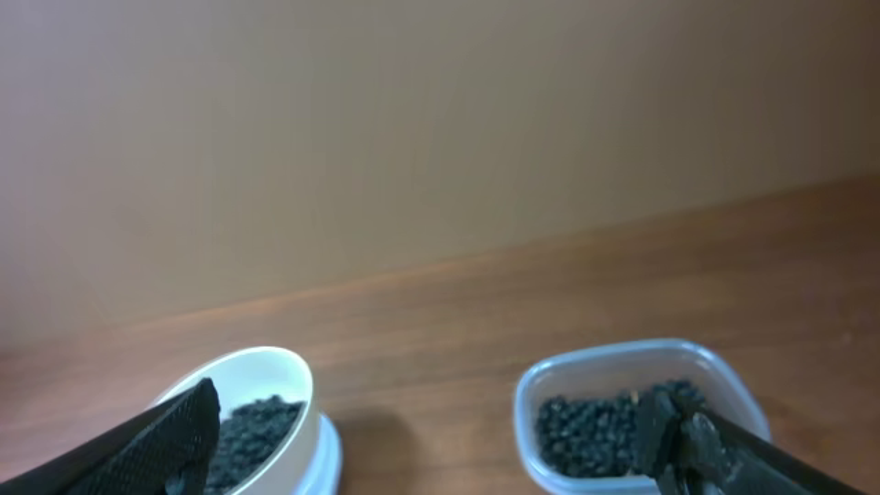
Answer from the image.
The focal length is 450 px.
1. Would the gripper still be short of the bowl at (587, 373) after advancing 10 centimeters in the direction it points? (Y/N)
Y
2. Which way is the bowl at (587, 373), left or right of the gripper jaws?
Right, I think.
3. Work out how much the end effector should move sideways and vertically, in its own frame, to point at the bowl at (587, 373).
Shift 12.5 centimeters to the right and 17.9 centimeters down.
